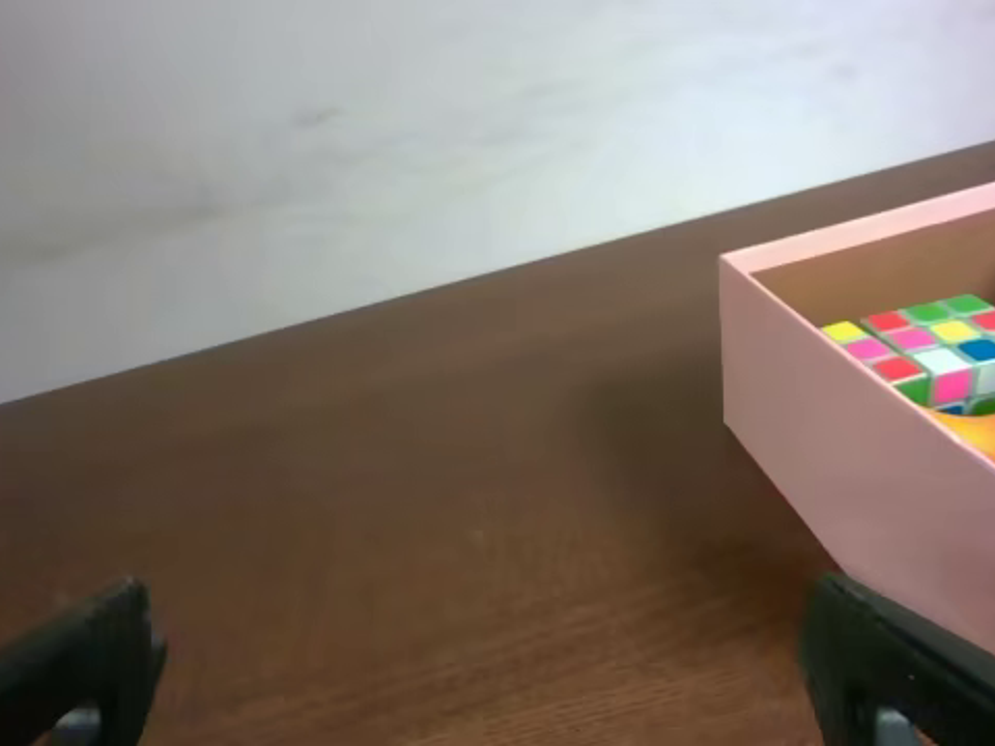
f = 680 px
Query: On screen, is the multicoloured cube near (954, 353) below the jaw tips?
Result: no
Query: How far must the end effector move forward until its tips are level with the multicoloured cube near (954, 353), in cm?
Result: 19.9
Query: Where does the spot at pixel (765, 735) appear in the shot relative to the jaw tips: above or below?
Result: below
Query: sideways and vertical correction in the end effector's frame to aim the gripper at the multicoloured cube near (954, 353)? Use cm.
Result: 20.8 to the right, then 4.9 down
